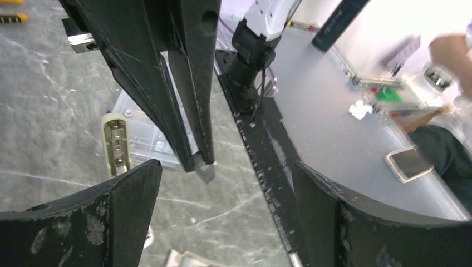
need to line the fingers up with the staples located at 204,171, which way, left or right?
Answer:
left
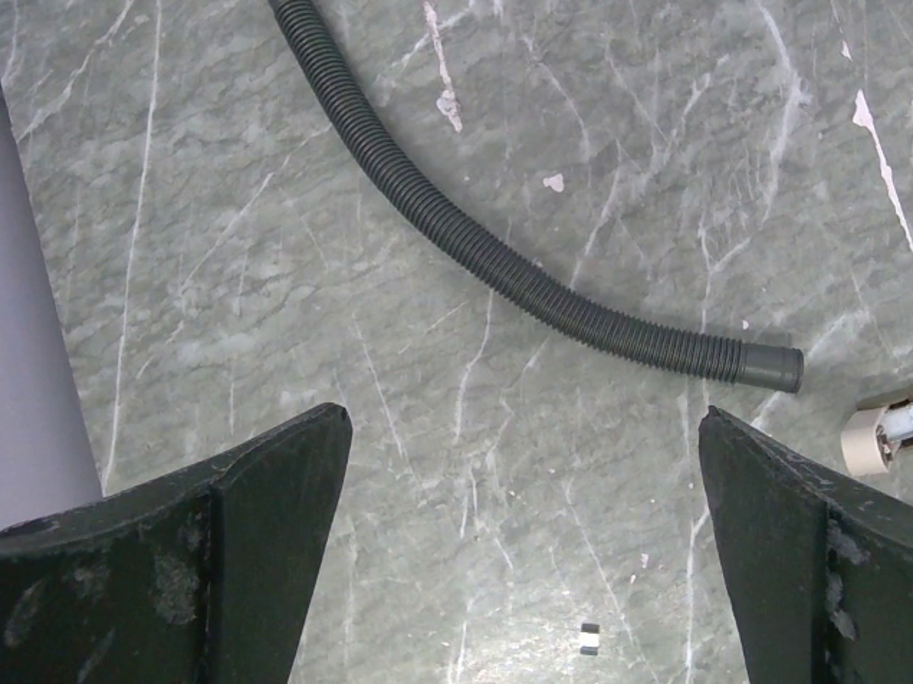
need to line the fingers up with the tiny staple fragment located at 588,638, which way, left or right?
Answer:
right
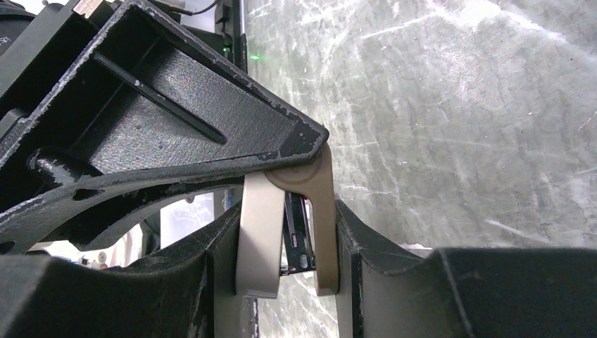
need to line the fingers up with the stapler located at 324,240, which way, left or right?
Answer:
right
